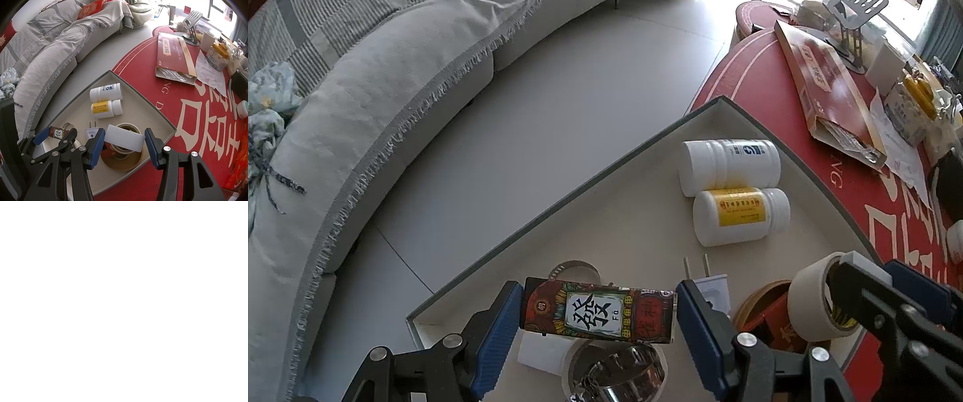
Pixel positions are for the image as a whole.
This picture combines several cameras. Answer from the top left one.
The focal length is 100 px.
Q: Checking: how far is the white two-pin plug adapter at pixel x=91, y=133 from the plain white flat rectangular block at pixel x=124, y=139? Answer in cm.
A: 9.7 centimeters.
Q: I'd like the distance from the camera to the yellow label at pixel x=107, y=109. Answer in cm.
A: 18.0 centimeters.
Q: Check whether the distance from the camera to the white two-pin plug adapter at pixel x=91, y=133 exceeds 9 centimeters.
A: Yes.
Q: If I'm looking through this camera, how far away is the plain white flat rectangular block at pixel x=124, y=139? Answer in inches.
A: 4.3 inches.
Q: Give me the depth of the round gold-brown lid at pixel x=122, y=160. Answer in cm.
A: 15.8 centimeters.
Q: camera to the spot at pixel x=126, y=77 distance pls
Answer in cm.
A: 25.1 centimeters.
